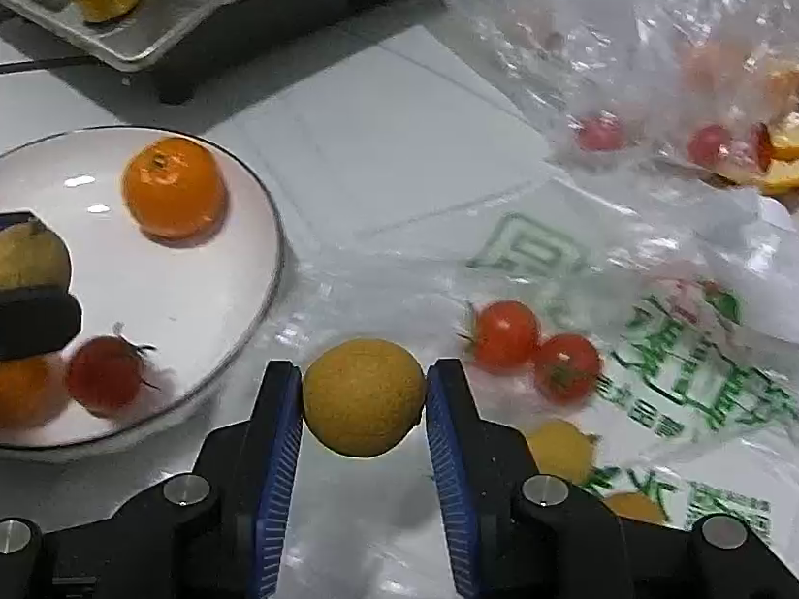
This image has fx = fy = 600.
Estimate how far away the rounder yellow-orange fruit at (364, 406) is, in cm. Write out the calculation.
Physical size ~ 2.4 cm
Opposite edges: (364, 338), (364, 457)
Size in the image = 457 - 338 = 119 px
Depth = focal length * physical size / size in the image = 600 * 2.4 / 119 = 12.1 cm
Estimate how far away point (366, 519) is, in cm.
17.7
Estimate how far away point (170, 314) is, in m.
0.23
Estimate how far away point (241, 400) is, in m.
0.20
